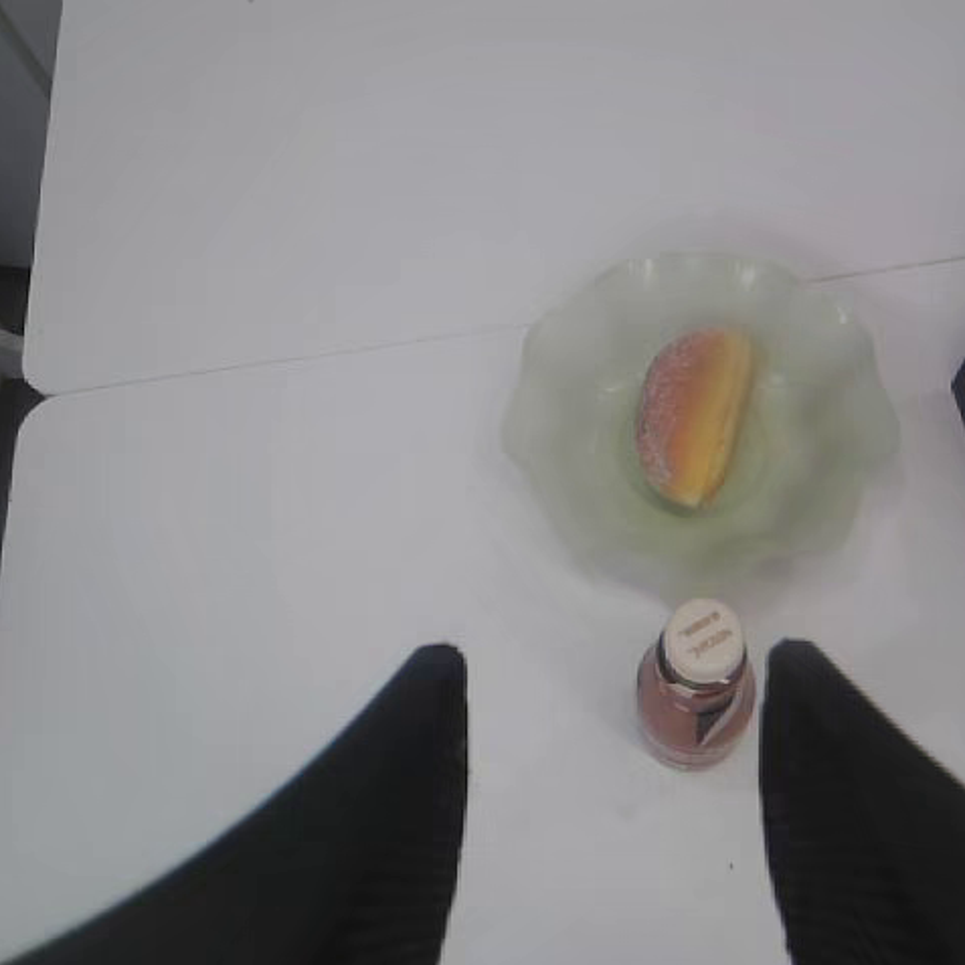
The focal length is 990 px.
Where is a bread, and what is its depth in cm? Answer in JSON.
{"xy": [700, 375], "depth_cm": 56.1}
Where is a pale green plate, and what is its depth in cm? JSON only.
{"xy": [822, 419], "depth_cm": 59.1}
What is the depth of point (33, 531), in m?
0.609
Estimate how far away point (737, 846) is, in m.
0.508
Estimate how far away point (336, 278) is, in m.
0.682
